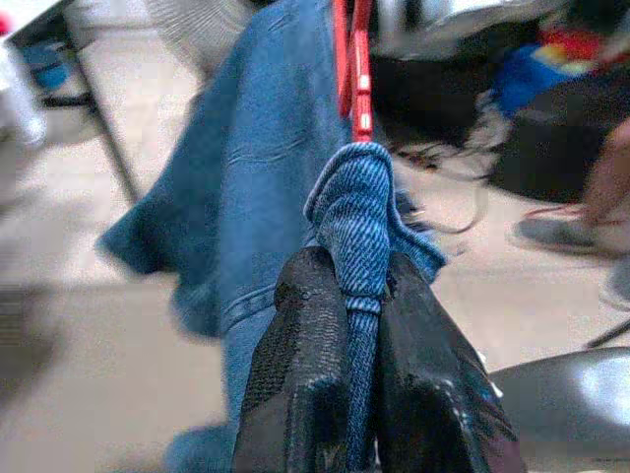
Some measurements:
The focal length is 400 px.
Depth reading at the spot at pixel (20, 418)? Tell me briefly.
From where the picture was taken, the spot at pixel (20, 418) is about 33.7 inches away.

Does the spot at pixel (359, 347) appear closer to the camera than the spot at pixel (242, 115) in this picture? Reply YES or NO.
YES

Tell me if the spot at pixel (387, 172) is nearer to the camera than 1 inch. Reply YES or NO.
NO

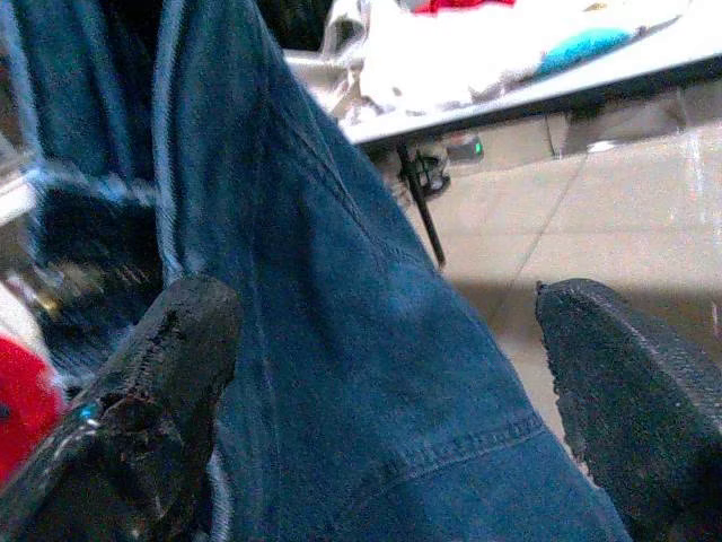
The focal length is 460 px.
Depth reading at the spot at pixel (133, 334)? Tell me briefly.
From where the picture was taken, the spot at pixel (133, 334) is about 2.8 inches away.

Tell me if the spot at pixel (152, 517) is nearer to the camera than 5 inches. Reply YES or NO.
YES

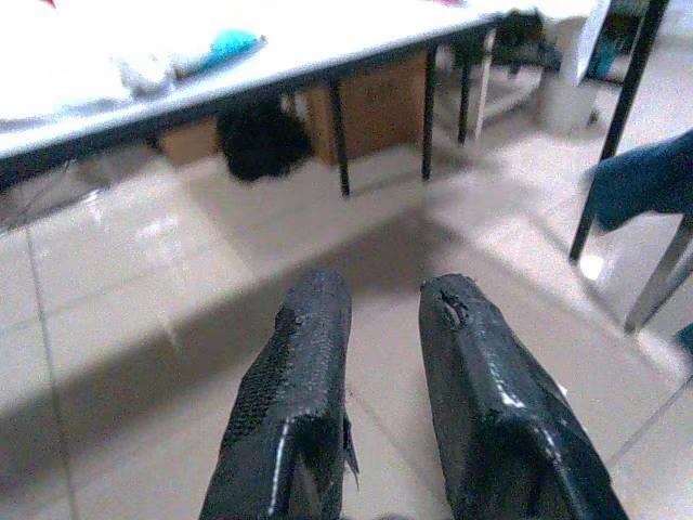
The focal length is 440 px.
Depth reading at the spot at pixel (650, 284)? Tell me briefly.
From where the picture was taken, the spot at pixel (650, 284) is about 35.4 inches away.

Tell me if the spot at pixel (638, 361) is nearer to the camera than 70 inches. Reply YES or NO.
YES

